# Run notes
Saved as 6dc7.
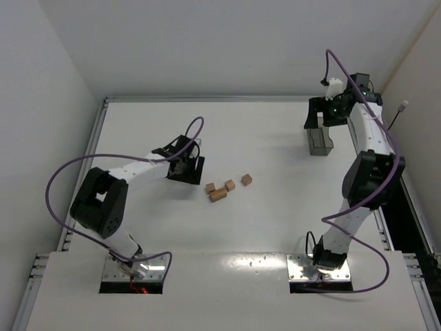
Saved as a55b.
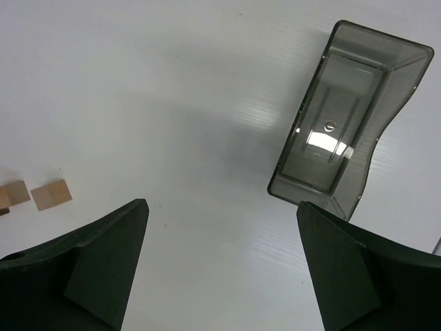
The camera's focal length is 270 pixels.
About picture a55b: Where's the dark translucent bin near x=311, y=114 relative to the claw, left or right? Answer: right
